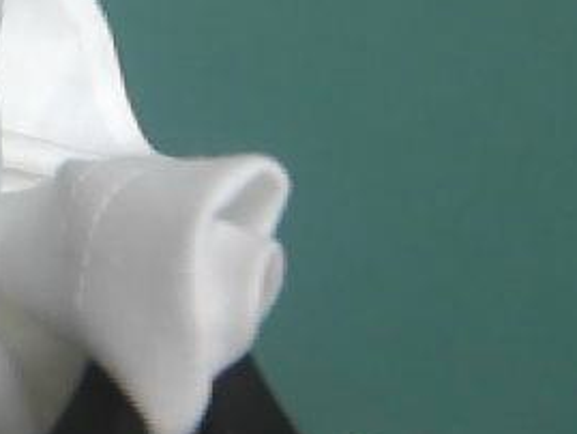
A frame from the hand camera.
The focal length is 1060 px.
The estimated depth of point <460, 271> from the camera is 391 mm.
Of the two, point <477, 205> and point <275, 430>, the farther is point <477, 205>.
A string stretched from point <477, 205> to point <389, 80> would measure 55 mm.
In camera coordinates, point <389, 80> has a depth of 388 mm.
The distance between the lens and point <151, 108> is 356 mm.
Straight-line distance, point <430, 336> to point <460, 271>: 26 mm.
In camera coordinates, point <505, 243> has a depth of 398 mm.
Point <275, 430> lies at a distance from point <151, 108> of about 267 mm.
